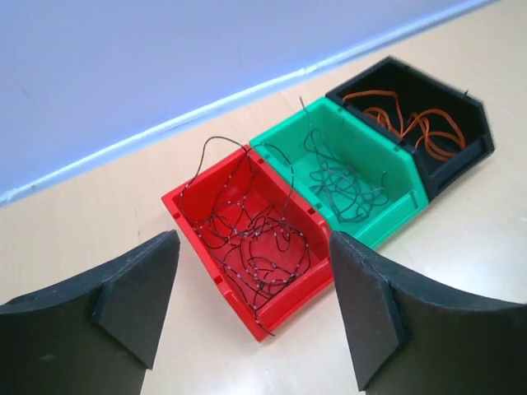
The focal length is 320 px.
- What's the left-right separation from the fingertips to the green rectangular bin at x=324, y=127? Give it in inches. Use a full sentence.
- The horizontal offset in the image from the tool tip to the green rectangular bin at x=324, y=127 is 3.4 in to the right.
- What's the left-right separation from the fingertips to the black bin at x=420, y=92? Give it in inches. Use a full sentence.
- The horizontal offset in the image from the tool tip to the black bin at x=420, y=92 is 8.2 in to the right.
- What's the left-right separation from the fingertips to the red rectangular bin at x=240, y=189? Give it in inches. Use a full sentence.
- The horizontal offset in the image from the tool tip to the red rectangular bin at x=240, y=189 is 1.0 in to the left.
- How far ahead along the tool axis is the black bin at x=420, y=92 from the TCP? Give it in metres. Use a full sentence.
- Along the tool axis, the black bin at x=420, y=92 sits beyond the tool tip by 0.291 m.
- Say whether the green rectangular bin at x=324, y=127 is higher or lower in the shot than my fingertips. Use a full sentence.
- In the shot, the green rectangular bin at x=324, y=127 appears higher than the fingertips.
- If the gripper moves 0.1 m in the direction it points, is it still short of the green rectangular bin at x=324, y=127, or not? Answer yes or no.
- yes
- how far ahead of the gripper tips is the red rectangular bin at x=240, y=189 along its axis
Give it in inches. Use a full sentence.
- Only counting the approach direction, the red rectangular bin at x=240, y=189 is forward of the fingertip plane by 7.4 in.
